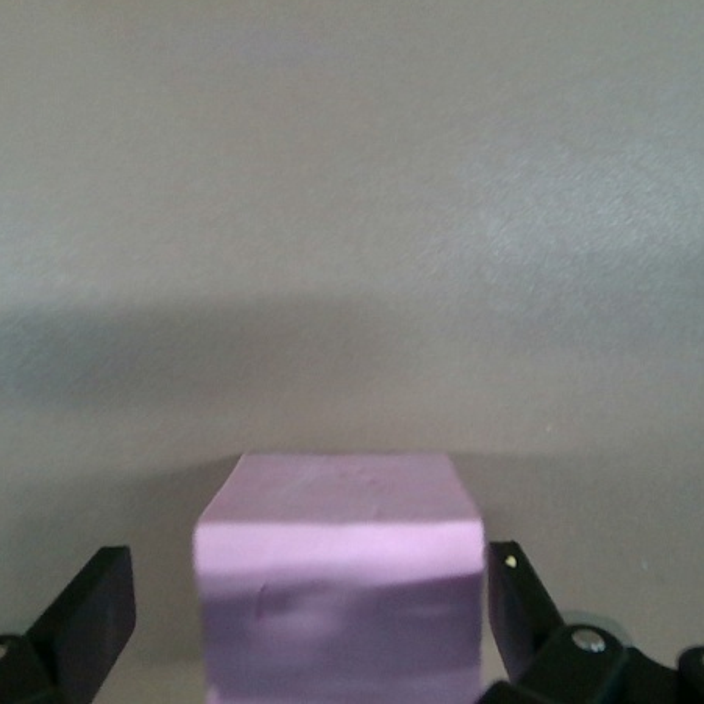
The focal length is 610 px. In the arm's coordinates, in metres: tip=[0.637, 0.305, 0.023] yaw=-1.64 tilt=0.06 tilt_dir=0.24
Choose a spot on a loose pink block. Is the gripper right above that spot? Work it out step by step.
Loose pink block: at (341, 587)
Going straight down, the gripper lands at: (312, 551)
Gap right in the picture: about 0.010 m
Gap up in the picture: about 0.007 m, ignoring height (the point only appears below the landing spot because of the viewpoint)
Picture right, in the arm's axes = (cos(yaw), sin(yaw)) = (cos(-1.64), sin(-1.64)) = (-0.069, -0.998)
Picture up, in the arm's axes = (-sin(yaw), cos(yaw)) = (0.998, -0.069)
Move = gap right * picture right + gap up * picture up = 0.010 * (-0.069, -0.998) + 0.007 * (0.998, -0.069) = (0.006, -0.010) m
New position = tip + move = (0.637, 0.305) + (0.006, -0.010) = (0.643, 0.295) m
Length of the move = sqrt(0.006^2 + (-0.010)^2) = 0.012 m
Lined up (within 0.02 m)? 0.012 < 0.02, so yes
